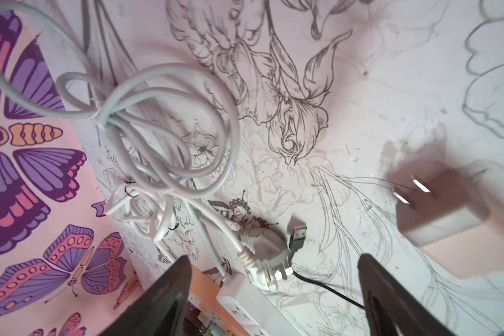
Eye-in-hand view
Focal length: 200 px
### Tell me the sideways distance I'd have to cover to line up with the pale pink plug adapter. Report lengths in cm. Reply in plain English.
9.3cm right, roughly.

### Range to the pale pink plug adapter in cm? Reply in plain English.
Close to 10.5cm.

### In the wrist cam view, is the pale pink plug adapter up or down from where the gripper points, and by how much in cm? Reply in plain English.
Just 1.0cm up.

